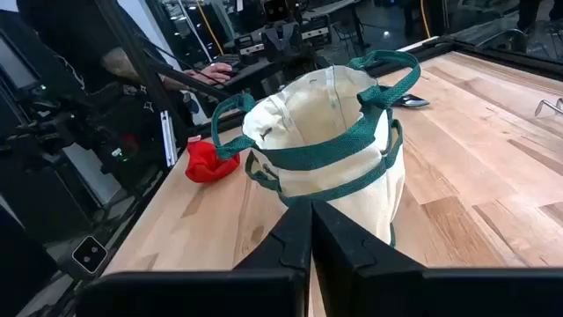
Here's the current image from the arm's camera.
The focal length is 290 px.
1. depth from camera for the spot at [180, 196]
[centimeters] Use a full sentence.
The spot at [180, 196] sits 54.3 centimeters from the camera.
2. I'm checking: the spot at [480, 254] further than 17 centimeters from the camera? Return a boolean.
True
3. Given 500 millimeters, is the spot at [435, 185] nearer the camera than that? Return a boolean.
True
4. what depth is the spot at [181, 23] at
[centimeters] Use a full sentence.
Relative to the camera, the spot at [181, 23] sits at a depth of 349.2 centimeters.
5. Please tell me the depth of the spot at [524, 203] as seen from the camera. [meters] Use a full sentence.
Measured from the camera, the spot at [524, 203] is 0.269 meters away.
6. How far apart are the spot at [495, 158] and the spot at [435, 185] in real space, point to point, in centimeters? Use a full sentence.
The spot at [435, 185] lies at a distance from the spot at [495, 158] of about 7.9 centimeters.
